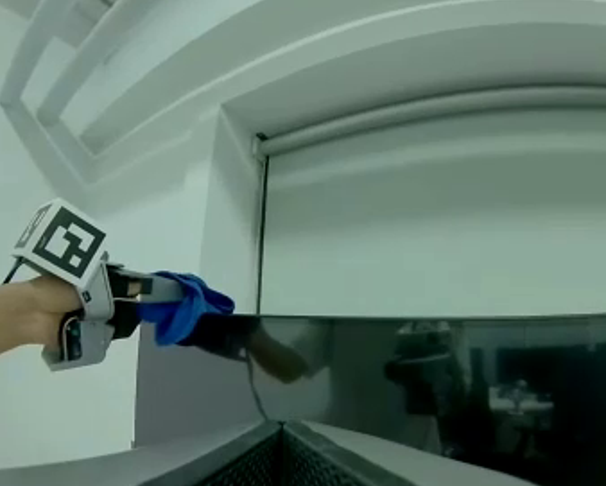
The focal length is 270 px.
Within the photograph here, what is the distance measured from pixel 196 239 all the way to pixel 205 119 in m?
0.384

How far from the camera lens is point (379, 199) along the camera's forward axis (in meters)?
0.684

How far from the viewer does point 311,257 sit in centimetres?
71.8

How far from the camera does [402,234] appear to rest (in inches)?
24.91

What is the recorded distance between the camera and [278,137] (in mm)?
853

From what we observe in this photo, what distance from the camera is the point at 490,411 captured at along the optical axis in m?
0.162

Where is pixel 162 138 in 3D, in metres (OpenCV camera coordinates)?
(-0.485, -0.381, 0.877)

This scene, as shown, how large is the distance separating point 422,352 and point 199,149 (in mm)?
731

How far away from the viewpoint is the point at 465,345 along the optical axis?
0.617 ft

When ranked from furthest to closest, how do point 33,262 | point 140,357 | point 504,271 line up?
point 504,271
point 140,357
point 33,262

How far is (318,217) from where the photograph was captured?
0.745m

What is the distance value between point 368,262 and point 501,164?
1.320ft

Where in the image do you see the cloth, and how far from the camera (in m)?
(181,311), 0.314 m

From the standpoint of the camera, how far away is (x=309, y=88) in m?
0.696

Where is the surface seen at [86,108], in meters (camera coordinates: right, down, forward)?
(-0.905, -0.620, 0.936)

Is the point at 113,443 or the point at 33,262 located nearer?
the point at 33,262

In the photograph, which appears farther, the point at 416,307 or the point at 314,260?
the point at 314,260

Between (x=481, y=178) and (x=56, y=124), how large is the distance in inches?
64.97
